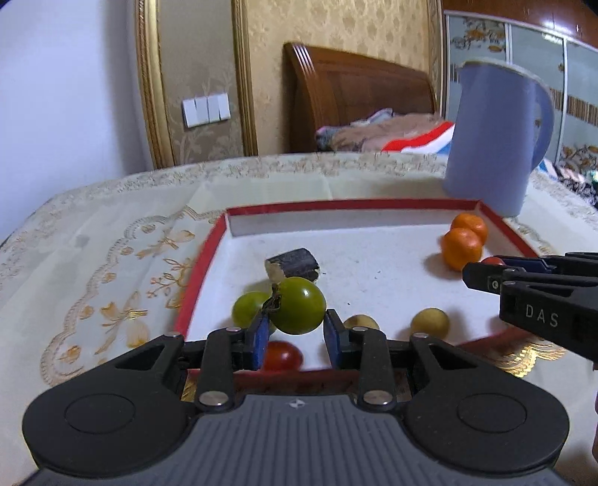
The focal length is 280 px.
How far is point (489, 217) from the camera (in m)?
0.287
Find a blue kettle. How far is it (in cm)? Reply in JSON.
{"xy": [495, 147], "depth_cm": 31.0}
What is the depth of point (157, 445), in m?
0.041
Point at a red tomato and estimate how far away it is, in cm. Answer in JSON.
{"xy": [283, 356], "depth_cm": 15.9}
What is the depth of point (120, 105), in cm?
68.0
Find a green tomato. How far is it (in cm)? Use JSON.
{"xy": [302, 309], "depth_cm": 14.7}
